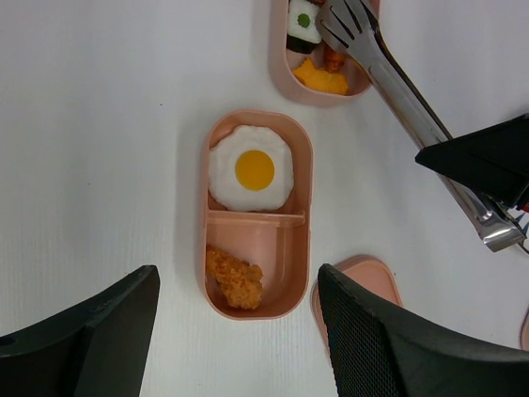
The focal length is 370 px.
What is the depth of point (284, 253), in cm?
37.6
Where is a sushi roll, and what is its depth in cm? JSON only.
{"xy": [304, 38], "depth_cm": 35.7}
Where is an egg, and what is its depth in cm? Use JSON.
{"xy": [252, 160], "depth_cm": 35.9}
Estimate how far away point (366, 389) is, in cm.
9.3
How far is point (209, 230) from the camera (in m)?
0.36
